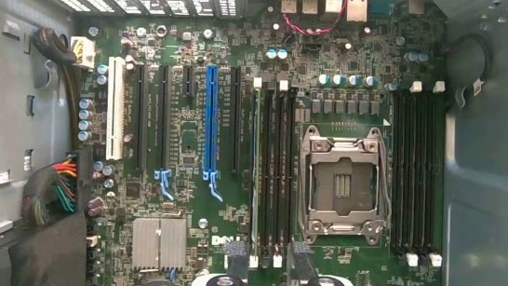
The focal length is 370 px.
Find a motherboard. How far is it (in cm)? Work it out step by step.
Position in the image: (248, 131)
Endpoints: (94, 156), (441, 148)
Size in the image = sqrt((441 - 94)^2 + (156 - 148)^2) = 347 px
Physical size ≈ 30.8 cm
Distance = focal length * physical size / size in the image = 370 * 30.8 / 347 = 32.8 cm
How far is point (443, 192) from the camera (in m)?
0.328
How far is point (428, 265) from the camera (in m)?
0.325
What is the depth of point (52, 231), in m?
0.244
